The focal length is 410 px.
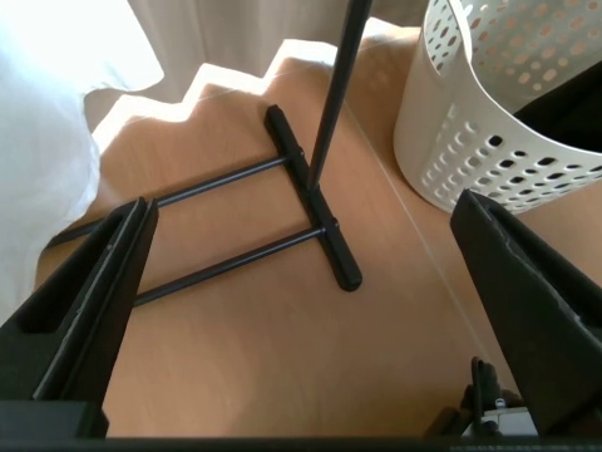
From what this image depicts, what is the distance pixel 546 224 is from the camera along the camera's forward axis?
0.847 metres

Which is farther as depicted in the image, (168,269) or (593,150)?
(168,269)

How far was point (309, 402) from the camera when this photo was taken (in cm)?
69.0

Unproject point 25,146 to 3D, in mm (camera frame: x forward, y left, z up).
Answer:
(356, 250, 72)

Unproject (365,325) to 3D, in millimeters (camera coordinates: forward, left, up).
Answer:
(743, -114, -178)

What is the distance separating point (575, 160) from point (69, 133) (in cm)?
60.1

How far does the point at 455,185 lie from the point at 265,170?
35.6cm

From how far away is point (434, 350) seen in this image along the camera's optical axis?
0.738 meters

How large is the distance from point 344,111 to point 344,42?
0.478 m

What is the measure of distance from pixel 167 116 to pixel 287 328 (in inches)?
20.05

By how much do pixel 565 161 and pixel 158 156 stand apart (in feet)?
2.276

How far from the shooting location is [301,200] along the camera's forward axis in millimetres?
814

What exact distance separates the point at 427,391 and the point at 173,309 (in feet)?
1.512

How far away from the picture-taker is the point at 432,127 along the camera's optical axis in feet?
2.154

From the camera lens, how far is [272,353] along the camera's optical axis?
2.338 feet

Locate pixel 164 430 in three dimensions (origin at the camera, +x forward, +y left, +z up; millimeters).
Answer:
(657, 223, -334)

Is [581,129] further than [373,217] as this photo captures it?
No

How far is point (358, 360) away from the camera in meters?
0.721

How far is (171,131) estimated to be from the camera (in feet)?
2.805

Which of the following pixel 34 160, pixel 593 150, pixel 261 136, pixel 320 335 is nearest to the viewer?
pixel 34 160

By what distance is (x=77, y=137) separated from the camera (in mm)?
436

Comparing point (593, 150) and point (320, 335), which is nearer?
point (593, 150)

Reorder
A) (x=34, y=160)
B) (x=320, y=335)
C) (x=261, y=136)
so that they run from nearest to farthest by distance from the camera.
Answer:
1. (x=34, y=160)
2. (x=320, y=335)
3. (x=261, y=136)
